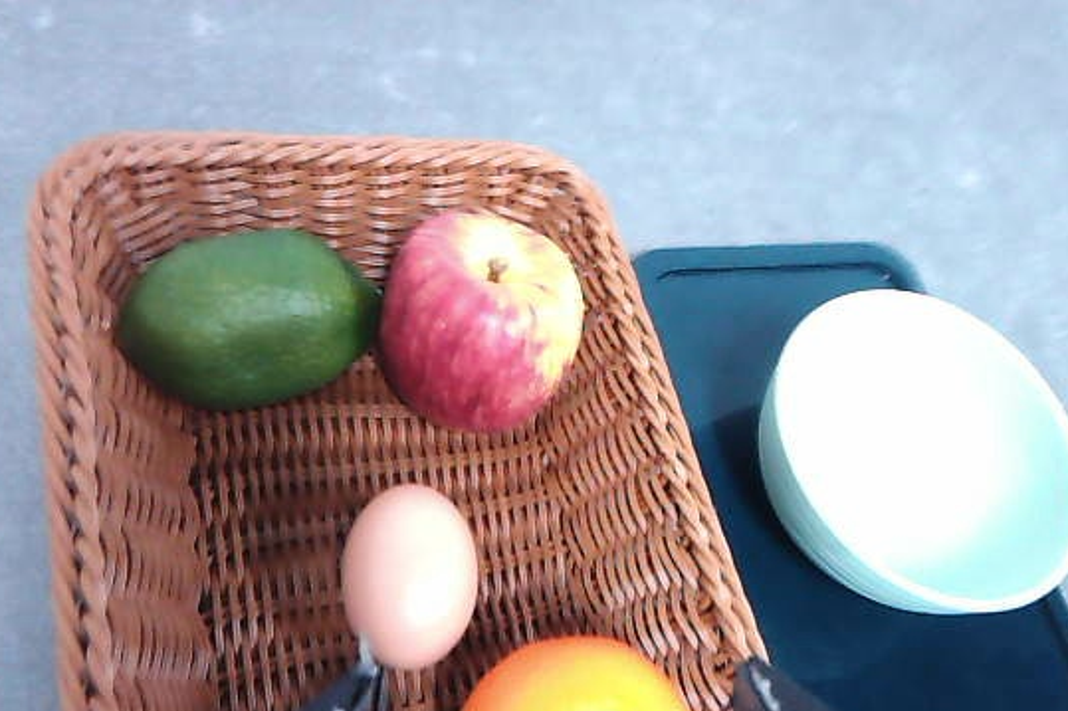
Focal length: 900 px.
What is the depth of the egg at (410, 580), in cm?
29.2
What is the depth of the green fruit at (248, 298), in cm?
29.5
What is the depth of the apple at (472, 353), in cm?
31.8
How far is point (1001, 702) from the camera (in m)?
0.382
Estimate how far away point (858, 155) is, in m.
0.511
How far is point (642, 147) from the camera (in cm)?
46.3
